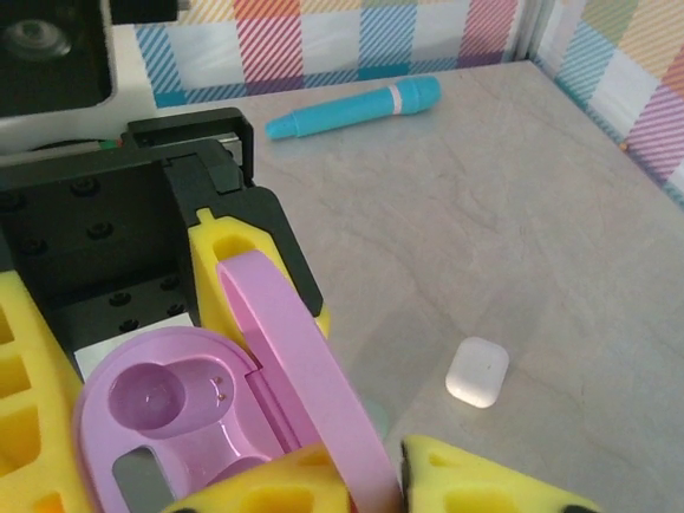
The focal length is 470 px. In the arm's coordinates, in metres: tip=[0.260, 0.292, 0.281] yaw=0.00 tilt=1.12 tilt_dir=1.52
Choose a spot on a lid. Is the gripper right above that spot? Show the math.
Lid: at (301, 368)
Spot straight below the gripper: (379, 460)
Error right in the picture ≈ -0.015 m
Error up in the picture ≈ 0.004 m
Picture right, in the arm's axes = (cos(yaw), sin(yaw)) = (cos(0.00), sin(0.00)) = (1.000, 0.000)
Picture up, in the arm's axes = (-sin(yaw), cos(yaw)) = (0.000, 1.000)
Move = error right × picture right + error up × picture up = -0.015 × (1.000, 0.000) + 0.004 × (0.000, 1.000) = (-0.015, 0.004) m
New position = tip + move = (0.260, 0.292) + (-0.015, 0.004) = (0.245, 0.296) m
Length of the move = √((-0.015)² + 0.004²) = 0.016 m
Lined up (within 0.02 m)? 0.016 < 0.02, so yes
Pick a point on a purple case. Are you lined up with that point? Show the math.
Purple case: at (167, 414)
Spot straight below the gripper: (379, 460)
Error right in the picture ≈ -0.046 m
Error up in the picture ≈ 0.011 m
Picture right, in the arm's axes = (cos(yaw), sin(yaw)) = (cos(0.00), sin(0.00)) = (1.000, 0.000)
Picture up, in the arm's axes = (-sin(yaw), cos(yaw)) = (0.000, 1.000)
Move = error right × picture right + error up × picture up = -0.046 × (1.000, 0.000) + 0.011 × (0.000, 1.000) = (-0.046, 0.011) m
New position = tip + move = (0.260, 0.292) + (-0.046, 0.011) = (0.214, 0.303) m
Length of the move = √((-0.046)² + 0.011²) = 0.047 m
Lined up (within 0.02 m)? 0.047 ≥ 0.02, so no
